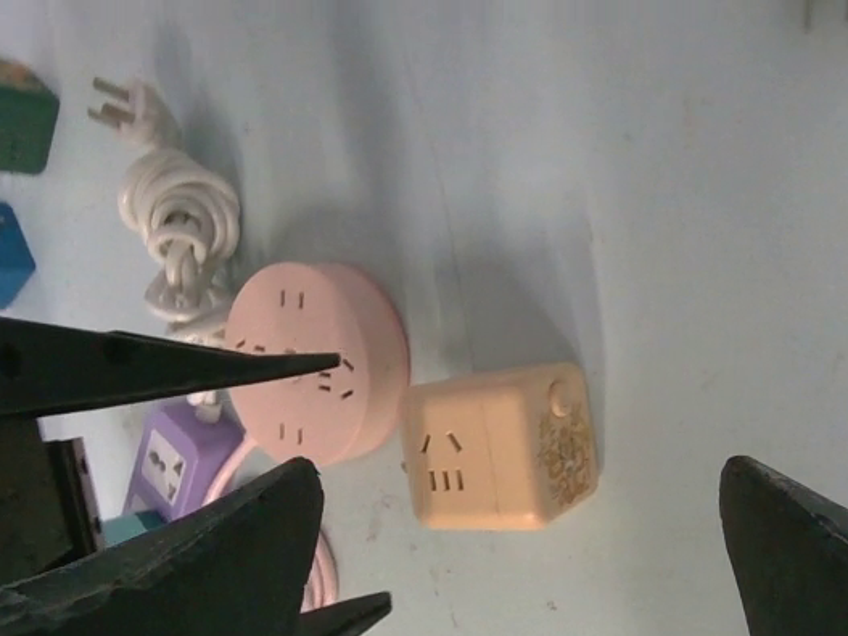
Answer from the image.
**Could you work out how far sideways the hand needs to shift to line up with the pink socket? Measure in centimetres.**
9.8 centimeters left

**How far to go forward till I'm level with the beige cube plug? Measure in centimetres.**
6.1 centimeters

**For the beige cube plug, what's the left/right correction for the gripper? Measure in centimetres.**
0.7 centimeters left

